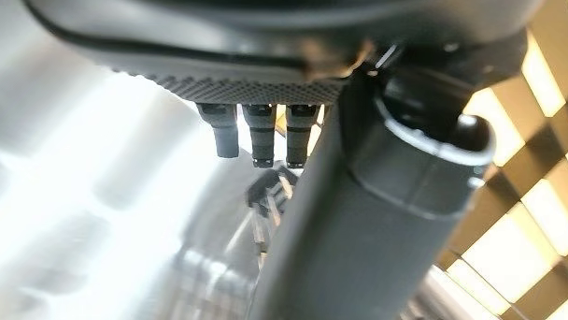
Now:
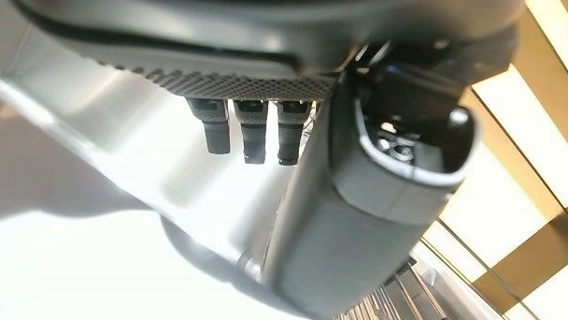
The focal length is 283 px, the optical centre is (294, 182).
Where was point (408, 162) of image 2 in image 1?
moved
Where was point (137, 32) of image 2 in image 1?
on the gripper
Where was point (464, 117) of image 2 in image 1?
on the gripper
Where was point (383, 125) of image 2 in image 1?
moved
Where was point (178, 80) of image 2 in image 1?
on the gripper
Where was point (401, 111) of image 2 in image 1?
on the gripper
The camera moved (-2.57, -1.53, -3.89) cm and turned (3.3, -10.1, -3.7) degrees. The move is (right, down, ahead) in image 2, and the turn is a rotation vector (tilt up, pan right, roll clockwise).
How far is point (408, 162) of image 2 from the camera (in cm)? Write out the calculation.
Match in image 1: it moved, so can't triangulate
Depth ≈ 5.6 cm
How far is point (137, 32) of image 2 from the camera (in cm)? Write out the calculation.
Match in image 1: it moves with the camera, so can't triangulate
Depth ≈ 5.1 cm
